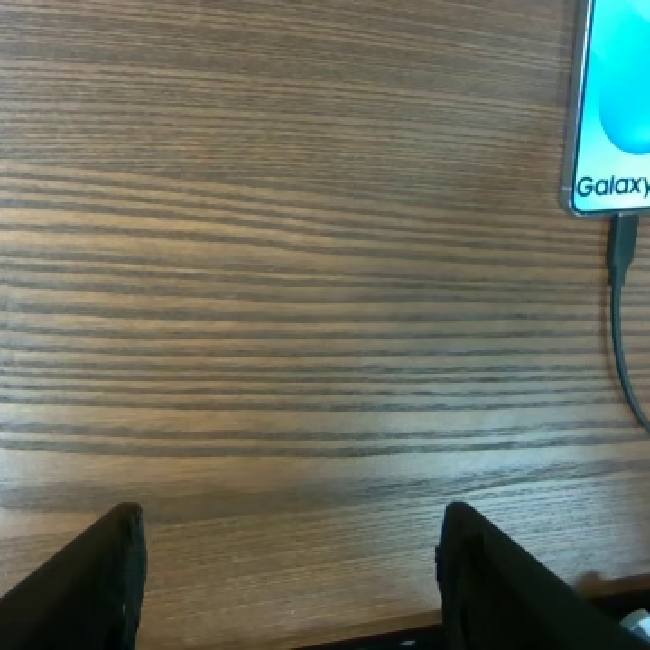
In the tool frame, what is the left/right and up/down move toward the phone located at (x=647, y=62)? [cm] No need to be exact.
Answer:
15 cm to the right / 6 cm up
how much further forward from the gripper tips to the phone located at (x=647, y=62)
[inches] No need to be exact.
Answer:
8 in
